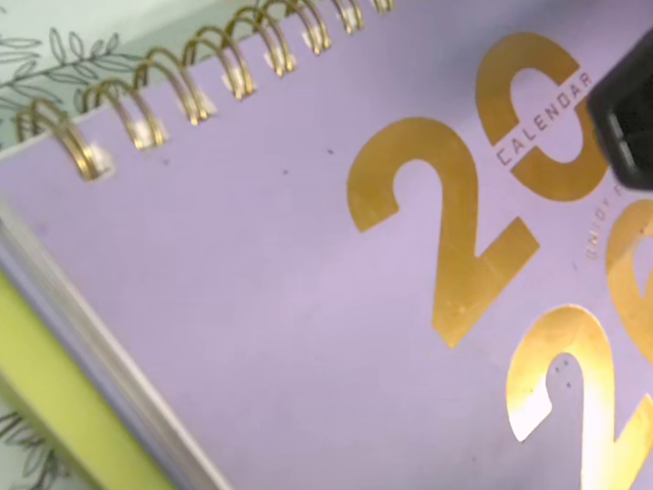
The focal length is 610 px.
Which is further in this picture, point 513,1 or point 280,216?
point 513,1

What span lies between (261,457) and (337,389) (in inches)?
0.57

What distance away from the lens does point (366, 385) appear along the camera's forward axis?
101mm

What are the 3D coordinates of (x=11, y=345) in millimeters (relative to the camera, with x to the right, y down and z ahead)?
(-43, 13, 98)

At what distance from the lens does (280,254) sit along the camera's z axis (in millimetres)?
101

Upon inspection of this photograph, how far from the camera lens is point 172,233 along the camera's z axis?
0.098m

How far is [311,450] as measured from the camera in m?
0.097

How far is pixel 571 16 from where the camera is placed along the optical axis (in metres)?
0.139

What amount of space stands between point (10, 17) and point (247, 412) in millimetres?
78

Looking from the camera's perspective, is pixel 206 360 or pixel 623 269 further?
pixel 623 269

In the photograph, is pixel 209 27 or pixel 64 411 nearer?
pixel 64 411

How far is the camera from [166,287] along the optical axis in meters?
0.095

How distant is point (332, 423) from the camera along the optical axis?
0.323 feet

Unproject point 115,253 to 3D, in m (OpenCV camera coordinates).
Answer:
(-0.028, 0.001, 0.095)

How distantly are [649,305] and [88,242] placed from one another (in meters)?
0.112

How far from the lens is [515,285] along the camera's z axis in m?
0.116

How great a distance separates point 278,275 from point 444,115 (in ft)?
0.150
